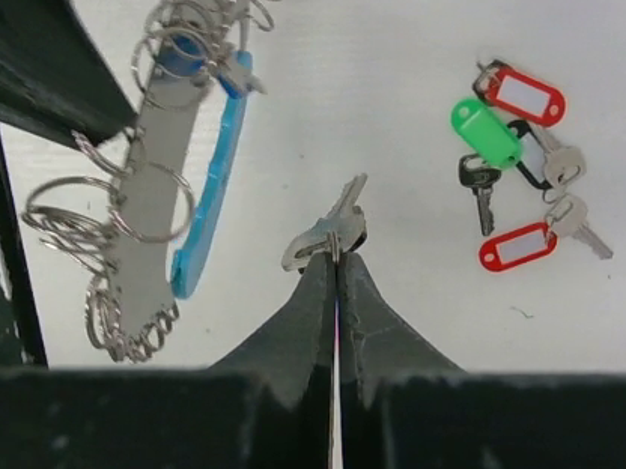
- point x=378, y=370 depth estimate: 7.9 cm
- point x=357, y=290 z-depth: 11.4 cm
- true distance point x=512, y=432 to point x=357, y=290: 8.1 cm
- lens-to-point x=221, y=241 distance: 36.0 cm
